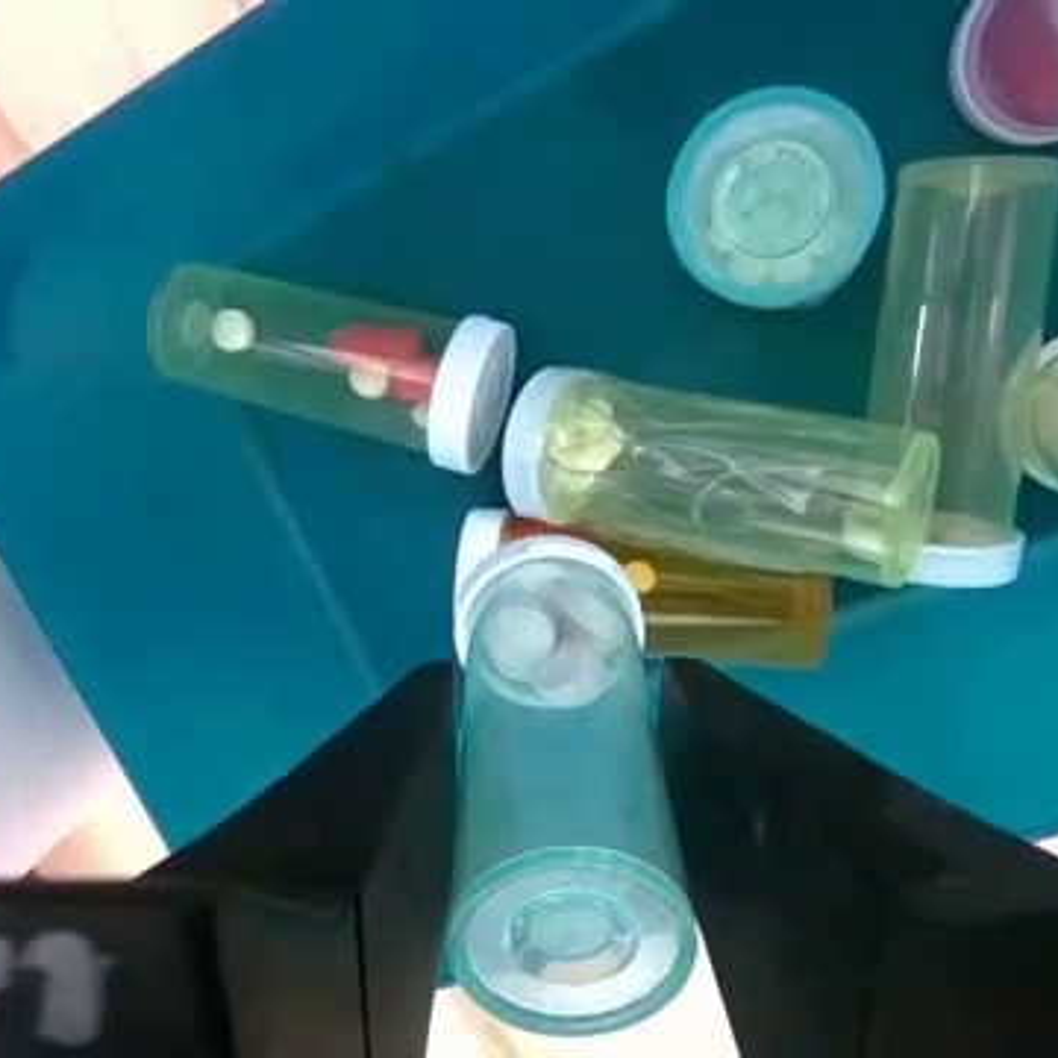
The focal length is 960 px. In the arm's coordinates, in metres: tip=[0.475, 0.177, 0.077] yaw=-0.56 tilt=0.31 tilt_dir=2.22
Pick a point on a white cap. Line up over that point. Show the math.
White cap: pixel (471, 386)
Going straight down, the gripper lands at: (571, 704)
Error right in the image ≈ -0.026 m
Error up in the image ≈ 0.032 m
Image right, in the arm's axes = (cos(yaw), sin(yaw)) = (cos(-0.56), sin(-0.56)) = (0.847, -0.531)
Image up, in the arm's axes = (-sin(yaw), cos(yaw)) = (0.531, 0.847)
Move = error right × image right + error up × image up = -0.026 × (0.847, -0.531) + 0.032 × (0.531, 0.847) = (-0.005, 0.041) m
Goal = tip + move = (0.475, 0.177) + (-0.005, 0.041) = (0.470, 0.218) m
Distance to move = √((-0.005)² + 0.041²) = 0.041 m
Lined up before the move (within 0.02 m)? 0.041 ≥ 0.02, so no
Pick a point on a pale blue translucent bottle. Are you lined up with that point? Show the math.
Pale blue translucent bottle: pixel (571, 912)
Going straight down, the gripper lands at: (571, 704)
Error right in the image ≈ 0.007 m
Error up in the image ≈ -0.006 m
Image right, in the arm's axes = (cos(yaw), sin(yaw)) = (cos(-0.56), sin(-0.56)) = (0.847, -0.531)
Image up, in the arm's axes = (-sin(yaw), cos(yaw)) = (0.531, 0.847)
Move = error right × image right + error up × image up = 0.007 × (0.847, -0.531) + (-0.006) × (0.531, 0.847) = (0.003, -0.009) m
Goal = tip + move = (0.475, 0.177) + (0.003, -0.009) = (0.478, 0.168) m
Distance to move = √(0.003² + (-0.009)²) = 0.009 m
Lined up (within 0.02 m)? 0.009 < 0.02, so yes
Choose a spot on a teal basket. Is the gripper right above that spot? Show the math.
Teal basket: pixel (401, 151)
Going straight down, the gripper lands at: (571, 704)
Error right in the image ≈ -0.044 m
Error up in the image ≈ 0.070 m
Image right, in the arm's axes = (cos(yaw), sin(yaw)) = (cos(-0.56), sin(-0.56)) = (0.847, -0.531)
Image up, in the arm's axes = (-sin(yaw), cos(yaw)) = (0.531, 0.847)
Move = error right × image right + error up × image up = -0.044 × (0.847, -0.531) + 0.070 × (0.531, 0.847) = (0.000, 0.083) m
Goal = tip + move = (0.475, 0.177) + (0.000, 0.083) = (0.475, 0.260) m
Distance to move = √(0.000² + 0.083²) = 0.083 m
Lined up (within 0.02 m)? 0.083 ≥ 0.02, so no
